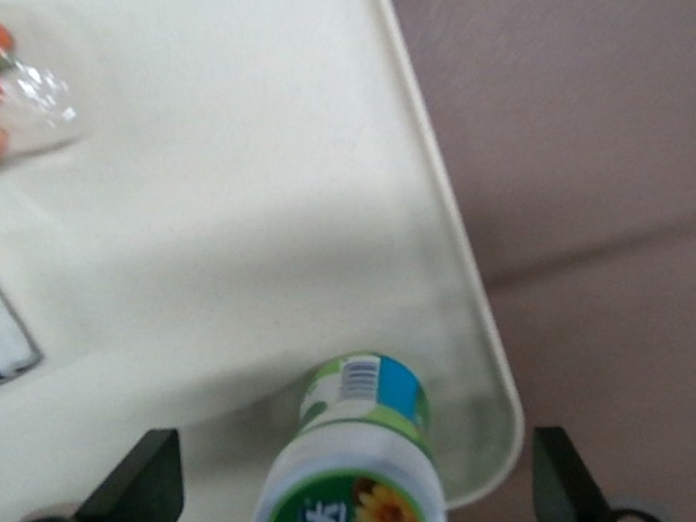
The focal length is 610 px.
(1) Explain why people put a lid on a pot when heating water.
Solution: A lid traps heat and steam, so the water boils sooner and uses less energy.
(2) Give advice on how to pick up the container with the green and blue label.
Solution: Grip it gently around its sides, and avoid squeezing hard enough to dent it or pop its lid.
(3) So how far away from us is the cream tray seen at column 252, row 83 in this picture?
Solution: 219 mm
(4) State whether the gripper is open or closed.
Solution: The gripper is open.
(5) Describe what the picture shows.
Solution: A pale tray on a brownish surface holds a white container with a green and blue label, with a clear-wrapped item and a dark-edged object partly visible at the left, and two dark gripper fingers at the bottom.
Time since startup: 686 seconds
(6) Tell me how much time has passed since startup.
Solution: It has been 686 seconds since startup.
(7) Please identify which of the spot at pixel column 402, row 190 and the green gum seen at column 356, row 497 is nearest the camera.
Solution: the green gum seen at column 356, row 497
